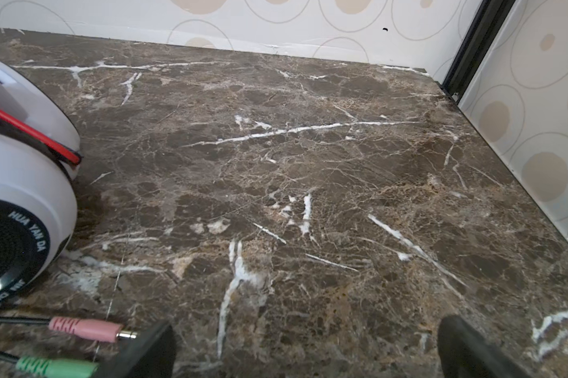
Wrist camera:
The gripper needs to line up with the pink plug near (96, 330); what side-to-side move does that take (centimeters)?
Answer: left: 11.6
How much left-right adjustment before the fingers are lined up with the green plug near (67, 370) (centimeters)?
Answer: left: 12.2
How far ahead of the fingertips is the green plug near (67, 370), measured along the gripper's pointing direction (centimeters)?
Answer: 2.2
After going 2 cm forward, am I still short of the pink plug near (96, 330)? (Y/N)
Answer: Y
